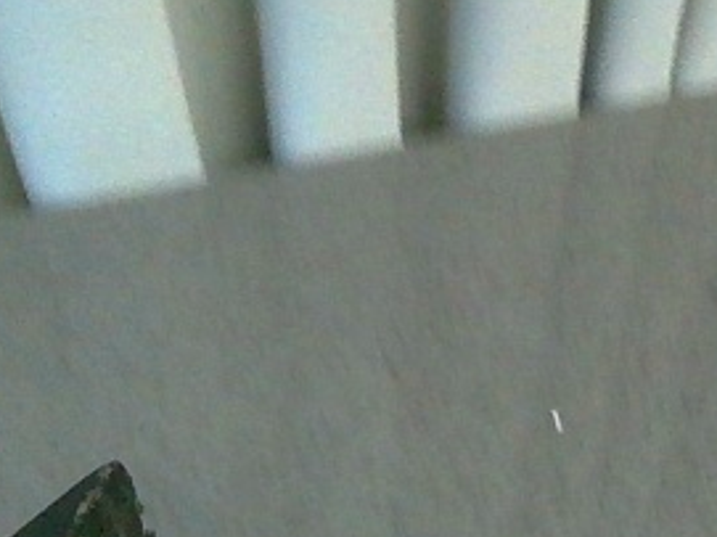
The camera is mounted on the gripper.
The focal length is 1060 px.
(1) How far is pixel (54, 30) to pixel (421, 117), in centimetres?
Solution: Around 20.6 centimeters
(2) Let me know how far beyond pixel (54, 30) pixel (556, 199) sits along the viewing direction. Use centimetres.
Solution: Around 7.8 centimeters
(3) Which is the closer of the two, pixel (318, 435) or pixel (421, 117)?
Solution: Pixel (318, 435)
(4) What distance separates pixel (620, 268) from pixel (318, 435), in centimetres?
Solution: Around 17.7 centimeters
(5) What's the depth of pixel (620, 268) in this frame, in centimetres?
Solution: Around 51.4 centimeters
